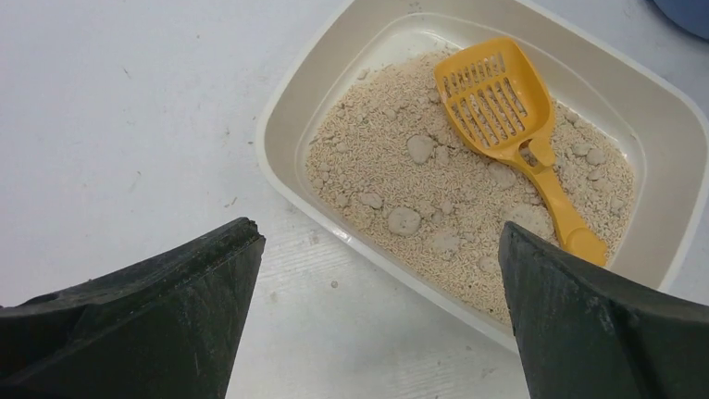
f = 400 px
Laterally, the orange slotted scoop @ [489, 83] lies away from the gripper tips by 10.3 cm to the right.
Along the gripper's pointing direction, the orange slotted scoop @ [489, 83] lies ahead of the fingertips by 25.6 cm.
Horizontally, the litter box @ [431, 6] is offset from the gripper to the right.
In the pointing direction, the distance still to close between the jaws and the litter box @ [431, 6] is 33.6 cm.
